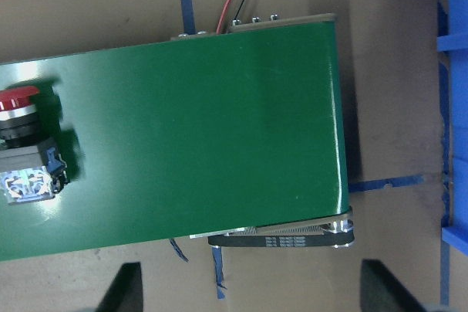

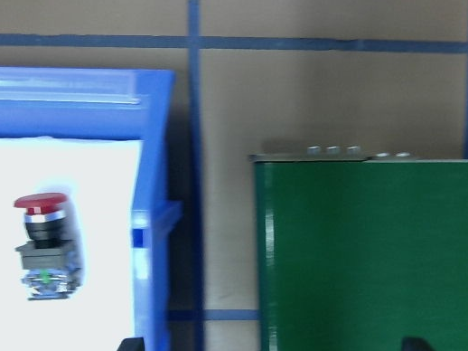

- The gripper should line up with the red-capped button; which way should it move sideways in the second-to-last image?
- Left
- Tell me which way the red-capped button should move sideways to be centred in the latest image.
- Right
